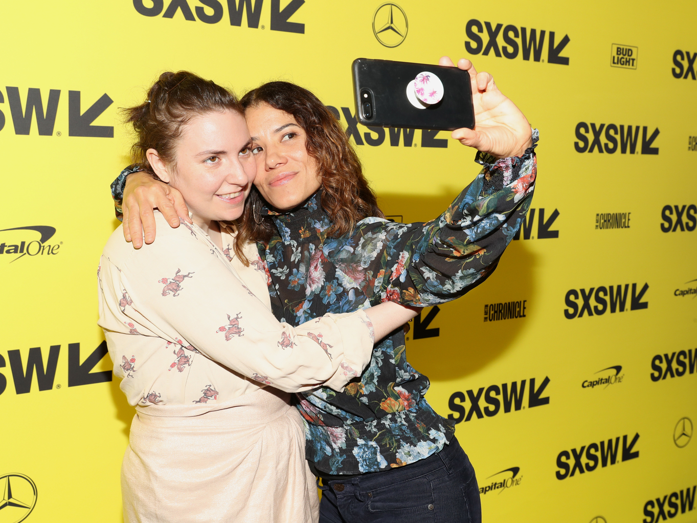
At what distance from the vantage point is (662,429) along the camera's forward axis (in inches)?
107

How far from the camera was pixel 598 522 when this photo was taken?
260cm

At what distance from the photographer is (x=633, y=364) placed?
260 cm

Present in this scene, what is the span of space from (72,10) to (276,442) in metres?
1.22

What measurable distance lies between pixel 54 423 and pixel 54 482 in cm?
17

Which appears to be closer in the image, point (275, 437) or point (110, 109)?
point (275, 437)

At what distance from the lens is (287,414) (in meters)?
1.25

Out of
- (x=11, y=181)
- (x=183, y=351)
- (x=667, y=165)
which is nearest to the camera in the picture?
(x=183, y=351)

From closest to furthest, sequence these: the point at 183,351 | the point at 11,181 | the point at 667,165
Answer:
the point at 183,351 → the point at 11,181 → the point at 667,165

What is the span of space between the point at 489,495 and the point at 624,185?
1442mm

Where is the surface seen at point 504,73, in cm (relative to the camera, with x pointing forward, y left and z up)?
(213, -59, 71)

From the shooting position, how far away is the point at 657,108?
251cm

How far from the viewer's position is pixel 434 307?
2109 millimetres

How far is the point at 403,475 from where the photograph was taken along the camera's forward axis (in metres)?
1.20

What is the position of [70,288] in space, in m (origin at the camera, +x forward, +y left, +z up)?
(1.59, 0.77, -0.08)

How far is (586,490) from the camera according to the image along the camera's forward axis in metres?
2.56

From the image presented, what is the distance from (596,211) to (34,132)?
6.86 feet

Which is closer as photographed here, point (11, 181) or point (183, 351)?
point (183, 351)

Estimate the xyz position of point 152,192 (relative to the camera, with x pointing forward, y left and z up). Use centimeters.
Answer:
(113, 39, 14)

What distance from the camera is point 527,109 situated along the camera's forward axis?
86.3 inches

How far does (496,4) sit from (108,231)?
1569 millimetres

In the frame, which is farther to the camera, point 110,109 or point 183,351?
point 110,109

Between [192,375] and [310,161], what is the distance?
0.53m
